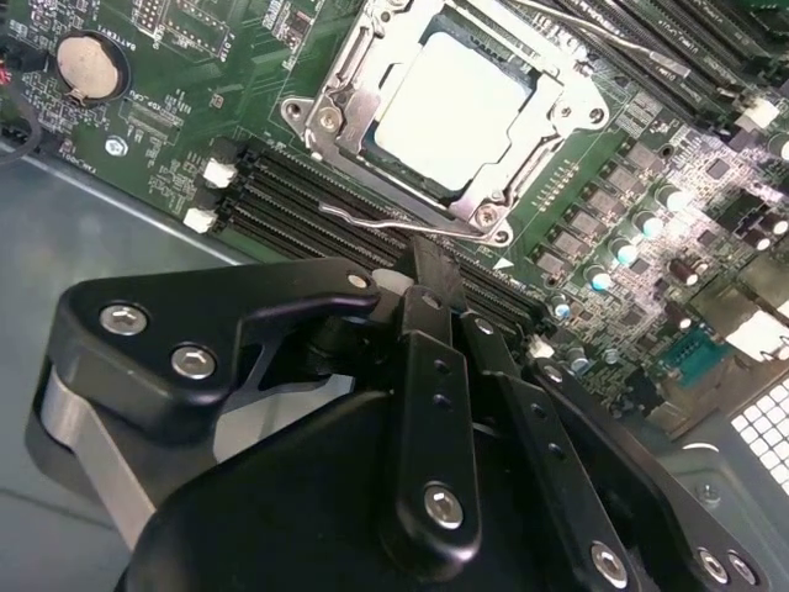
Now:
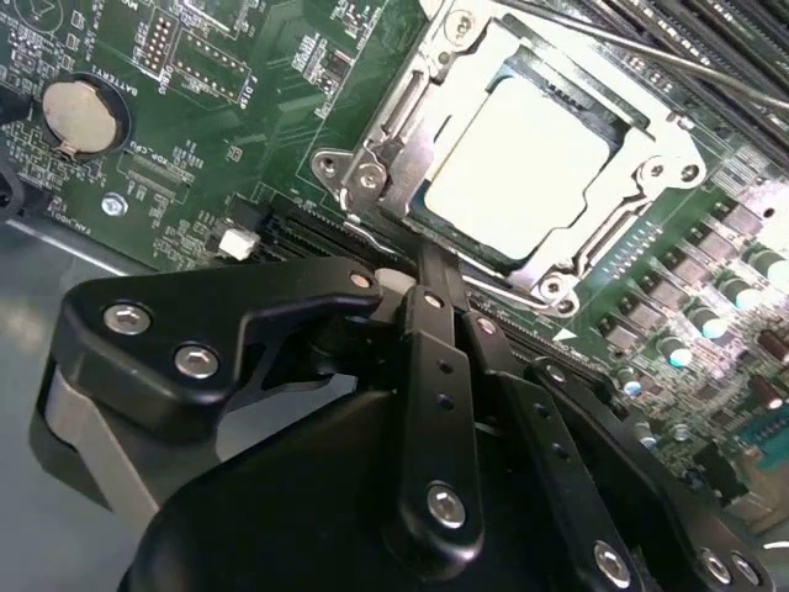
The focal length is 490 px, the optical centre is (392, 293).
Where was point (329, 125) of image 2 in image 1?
[295, 75]
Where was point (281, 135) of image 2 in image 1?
[255, 84]
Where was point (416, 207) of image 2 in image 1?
[367, 145]
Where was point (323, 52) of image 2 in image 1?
[287, 13]
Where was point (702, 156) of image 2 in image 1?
[605, 100]
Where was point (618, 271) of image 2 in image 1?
[544, 205]
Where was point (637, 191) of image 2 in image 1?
[553, 131]
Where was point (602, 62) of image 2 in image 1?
[516, 21]
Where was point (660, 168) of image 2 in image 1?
[568, 110]
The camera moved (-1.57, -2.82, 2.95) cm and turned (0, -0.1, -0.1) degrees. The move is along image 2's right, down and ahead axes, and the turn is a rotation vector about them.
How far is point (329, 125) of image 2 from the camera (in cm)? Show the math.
Same point in image 1: (295, 75)
Lens distortion: small
Corrected for the turn = (295, 75) rotated by (0, 0.1, 0.1) degrees = (296, 75)
Disparity in y = 75 - 125 = -50 px
Pixels from centre = 75 - 293 = -218 px
Depth = (focal length × move down - pixels from centre × move ahead) / disparity = (490 × (-2.82) - (-218) × 2.95) / (-50) = (-1381.8 - (-643.1)) / (-50) = -738.7 / (-50) = 14.8 cm
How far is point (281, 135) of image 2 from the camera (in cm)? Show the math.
Same point in image 1: (255, 84)
Lens distortion: small
Corrected for the turn = (255, 84) rotated by (0, 0.1, 0.1) degrees = (256, 84)
Disparity in y = 84 - 135 = -51 px
Pixels from centre = 84 - 293 = -209 px
Depth = (focal length × move down - pixels from centre × move ahead) / disparity = (490 × (-2.82) - (-209) × 2.95) / (-51) = (-1381.8 - (-616.55)) / (-51) = -765.25 / (-51) = 15.0 cm
